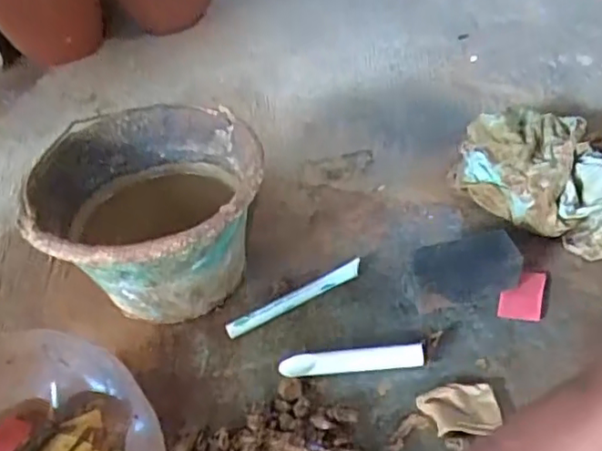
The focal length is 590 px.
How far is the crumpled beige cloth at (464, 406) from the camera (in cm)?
57.7
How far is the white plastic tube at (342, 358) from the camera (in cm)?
62.3
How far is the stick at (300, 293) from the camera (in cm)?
69.7
